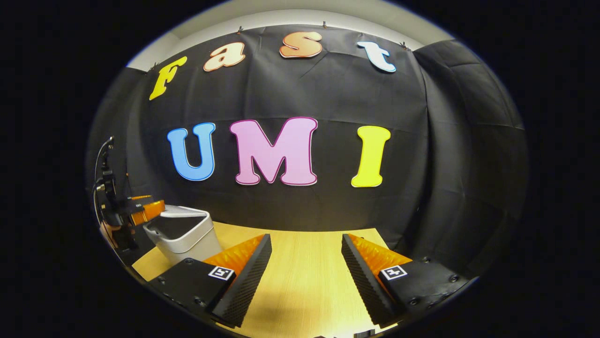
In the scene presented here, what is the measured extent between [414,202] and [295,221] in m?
0.730

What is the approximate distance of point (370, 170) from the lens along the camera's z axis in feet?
2.125

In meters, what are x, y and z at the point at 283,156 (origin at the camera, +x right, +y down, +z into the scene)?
(-0.071, -0.080, 0.608)

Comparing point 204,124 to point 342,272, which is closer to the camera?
point 342,272

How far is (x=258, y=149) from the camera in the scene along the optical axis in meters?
0.593

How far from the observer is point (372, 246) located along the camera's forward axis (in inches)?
4.02

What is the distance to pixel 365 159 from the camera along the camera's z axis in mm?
631

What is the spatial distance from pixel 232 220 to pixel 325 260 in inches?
21.01

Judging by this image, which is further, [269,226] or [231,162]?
[269,226]

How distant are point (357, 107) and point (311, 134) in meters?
0.251

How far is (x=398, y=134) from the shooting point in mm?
598

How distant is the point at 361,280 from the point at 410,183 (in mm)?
833

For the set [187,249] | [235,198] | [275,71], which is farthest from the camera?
[235,198]

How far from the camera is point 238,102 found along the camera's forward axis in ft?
1.741

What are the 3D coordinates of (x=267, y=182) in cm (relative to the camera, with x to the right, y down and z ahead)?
(-14.4, 4.6, 64.4)

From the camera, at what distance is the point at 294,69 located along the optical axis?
50.2 cm

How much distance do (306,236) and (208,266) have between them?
0.719 meters

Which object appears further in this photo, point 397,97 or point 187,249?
point 397,97

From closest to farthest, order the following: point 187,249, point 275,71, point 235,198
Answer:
point 187,249, point 275,71, point 235,198

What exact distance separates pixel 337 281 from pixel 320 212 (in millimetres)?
386

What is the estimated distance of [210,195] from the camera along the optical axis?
0.665m

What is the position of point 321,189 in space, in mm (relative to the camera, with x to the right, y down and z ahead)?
(95, 85, 666)

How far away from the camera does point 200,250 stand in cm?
29.7
